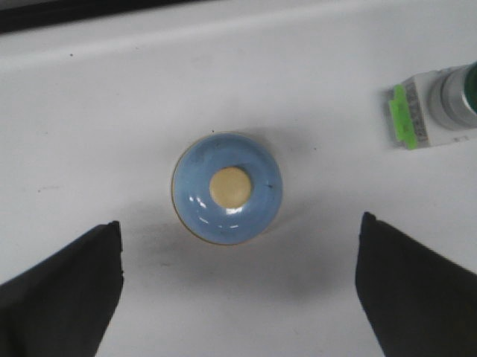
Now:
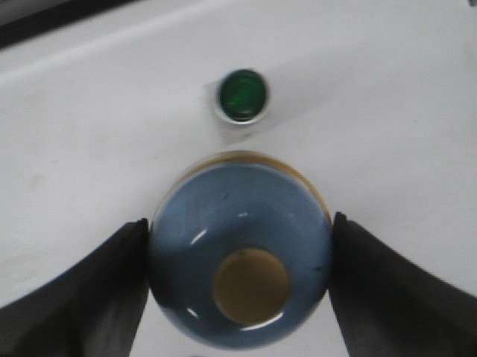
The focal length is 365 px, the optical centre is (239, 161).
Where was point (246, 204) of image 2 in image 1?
moved
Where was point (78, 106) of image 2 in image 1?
[240, 79]
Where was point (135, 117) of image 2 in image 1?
[295, 101]
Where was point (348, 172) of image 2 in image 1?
out of view
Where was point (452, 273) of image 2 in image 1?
out of view
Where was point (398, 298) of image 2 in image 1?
on the gripper
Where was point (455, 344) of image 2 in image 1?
on the gripper
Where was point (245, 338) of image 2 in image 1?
moved
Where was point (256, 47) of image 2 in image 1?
[434, 51]
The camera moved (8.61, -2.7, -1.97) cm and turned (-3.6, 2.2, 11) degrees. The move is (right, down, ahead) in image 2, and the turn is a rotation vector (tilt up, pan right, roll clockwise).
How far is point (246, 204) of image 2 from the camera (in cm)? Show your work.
In image 1: it moved, so can't triangulate
Estimated depth: about 9.7 cm
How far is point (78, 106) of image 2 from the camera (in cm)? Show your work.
In image 1: (240, 79)
Lens distortion: small
Corrected for the turn = (240, 79) rotated by (3.6, -2.2, -11) degrees = (208, 57)
Disparity in x = 208 - 78 = 130 px
Pixels from centre = 208 - 239 = -31 px
Depth = (focal length * move right - pixels from centre * move ahead) / disparity = (365 * 8.61 - (-31) * (-1.97)) / 130 = (3142.65 - 61.07) / 130 = 3081.58 / 130 = 23.7 cm
